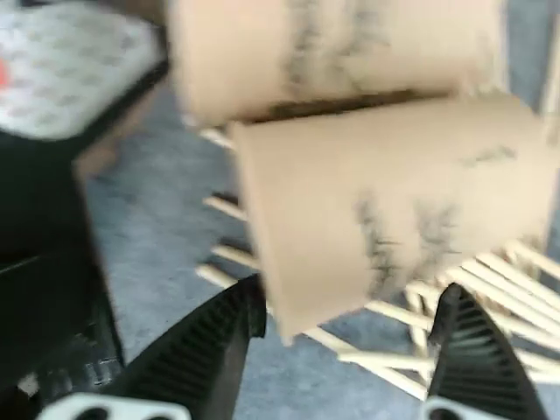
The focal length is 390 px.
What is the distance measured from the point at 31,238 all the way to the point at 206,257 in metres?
0.071

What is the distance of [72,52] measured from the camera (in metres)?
0.139

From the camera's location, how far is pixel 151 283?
0.563ft

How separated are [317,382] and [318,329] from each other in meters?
0.025

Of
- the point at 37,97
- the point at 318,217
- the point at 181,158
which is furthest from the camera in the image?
the point at 181,158

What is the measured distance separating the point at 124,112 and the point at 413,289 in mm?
144

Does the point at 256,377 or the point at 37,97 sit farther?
the point at 256,377

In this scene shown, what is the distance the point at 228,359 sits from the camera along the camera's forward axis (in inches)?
3.73

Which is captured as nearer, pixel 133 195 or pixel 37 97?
pixel 37 97

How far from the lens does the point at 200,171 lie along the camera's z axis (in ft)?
0.547

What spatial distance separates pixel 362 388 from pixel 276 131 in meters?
0.132

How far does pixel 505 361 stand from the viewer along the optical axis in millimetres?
87

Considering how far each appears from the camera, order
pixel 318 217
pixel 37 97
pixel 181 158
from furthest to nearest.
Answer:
1. pixel 181 158
2. pixel 37 97
3. pixel 318 217

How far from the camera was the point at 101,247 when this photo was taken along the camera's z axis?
168mm

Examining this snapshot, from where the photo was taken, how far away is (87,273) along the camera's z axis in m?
0.167

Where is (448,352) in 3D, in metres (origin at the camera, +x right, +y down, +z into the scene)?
(0.037, 0.033, 0.092)

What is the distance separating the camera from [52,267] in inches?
6.03

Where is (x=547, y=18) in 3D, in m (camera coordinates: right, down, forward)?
(0.109, -0.081, 0.166)

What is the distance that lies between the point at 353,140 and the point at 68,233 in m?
0.126

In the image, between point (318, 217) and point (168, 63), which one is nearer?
point (318, 217)

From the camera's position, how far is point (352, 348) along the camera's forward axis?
18.0cm

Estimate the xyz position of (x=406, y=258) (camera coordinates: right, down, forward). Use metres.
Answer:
(0.035, 0.014, 0.118)

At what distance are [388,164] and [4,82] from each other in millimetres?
132
